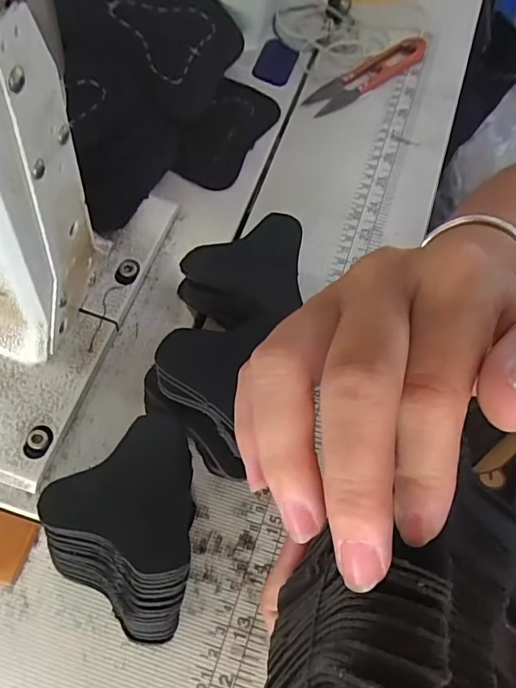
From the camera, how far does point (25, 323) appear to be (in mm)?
250

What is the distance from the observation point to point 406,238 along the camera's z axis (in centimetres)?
35.3

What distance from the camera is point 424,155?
15.70 inches

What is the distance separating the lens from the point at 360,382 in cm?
11.2

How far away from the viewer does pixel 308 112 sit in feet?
1.37

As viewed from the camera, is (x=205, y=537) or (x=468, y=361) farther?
(x=205, y=537)

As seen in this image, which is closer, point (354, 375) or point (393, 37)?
point (354, 375)

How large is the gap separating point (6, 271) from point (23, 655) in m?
0.17

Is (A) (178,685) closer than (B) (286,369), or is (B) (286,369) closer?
(B) (286,369)

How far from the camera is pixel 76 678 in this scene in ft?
0.66

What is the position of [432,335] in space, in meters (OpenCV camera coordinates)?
(0.043, -0.001, 0.125)

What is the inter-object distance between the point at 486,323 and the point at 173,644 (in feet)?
0.63

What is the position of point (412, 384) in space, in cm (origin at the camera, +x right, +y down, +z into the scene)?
(3.7, 1.0, 12.1)

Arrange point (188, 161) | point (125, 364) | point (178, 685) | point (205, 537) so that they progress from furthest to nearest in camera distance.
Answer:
point (188, 161) > point (125, 364) > point (205, 537) > point (178, 685)

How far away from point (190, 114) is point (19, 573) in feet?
0.98

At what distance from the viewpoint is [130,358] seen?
283 mm

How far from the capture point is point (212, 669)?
0.675 feet

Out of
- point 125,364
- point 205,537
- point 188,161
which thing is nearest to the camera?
point 205,537

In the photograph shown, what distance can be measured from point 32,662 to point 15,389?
5.17 inches

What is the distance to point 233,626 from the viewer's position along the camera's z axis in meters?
0.22

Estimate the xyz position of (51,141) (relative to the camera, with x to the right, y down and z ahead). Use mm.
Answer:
(-78, -74, 203)

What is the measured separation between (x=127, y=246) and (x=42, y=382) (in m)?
0.10
